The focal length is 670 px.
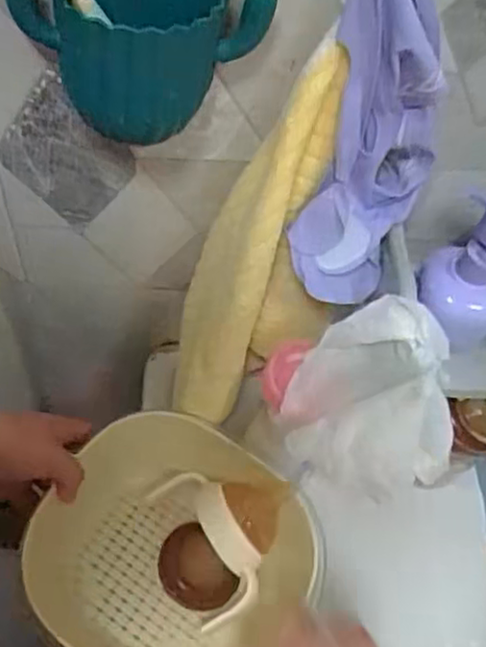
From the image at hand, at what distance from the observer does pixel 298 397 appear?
1.577ft

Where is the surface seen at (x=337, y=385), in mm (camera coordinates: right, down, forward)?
(63, 43, 472)

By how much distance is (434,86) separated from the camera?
0.37 metres

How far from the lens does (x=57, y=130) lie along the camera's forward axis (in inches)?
17.19

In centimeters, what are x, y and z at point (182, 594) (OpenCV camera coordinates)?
(-4.9, 21.0, 51.4)

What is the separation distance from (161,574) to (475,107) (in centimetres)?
40.3

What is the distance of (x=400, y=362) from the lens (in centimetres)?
45.5

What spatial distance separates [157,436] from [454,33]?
34.1 cm

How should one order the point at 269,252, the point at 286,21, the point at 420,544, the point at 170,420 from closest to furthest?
the point at 286,21, the point at 269,252, the point at 170,420, the point at 420,544

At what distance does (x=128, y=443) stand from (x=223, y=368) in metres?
0.10

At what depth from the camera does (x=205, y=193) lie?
1.625 feet

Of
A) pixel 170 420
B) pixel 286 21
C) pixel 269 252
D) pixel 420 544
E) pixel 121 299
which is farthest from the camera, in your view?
pixel 420 544

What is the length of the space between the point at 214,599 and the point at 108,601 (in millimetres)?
82

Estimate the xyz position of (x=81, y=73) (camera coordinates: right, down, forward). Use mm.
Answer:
(-93, -143, 372)

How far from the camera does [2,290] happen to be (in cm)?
57.9

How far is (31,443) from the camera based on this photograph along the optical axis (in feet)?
1.53

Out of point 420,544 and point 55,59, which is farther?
point 420,544

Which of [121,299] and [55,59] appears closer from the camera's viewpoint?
[55,59]

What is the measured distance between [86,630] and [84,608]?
16 mm

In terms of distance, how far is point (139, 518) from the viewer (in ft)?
1.77

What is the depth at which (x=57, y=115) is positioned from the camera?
1.403ft

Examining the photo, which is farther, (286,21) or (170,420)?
(170,420)

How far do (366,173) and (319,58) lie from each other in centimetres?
7.9
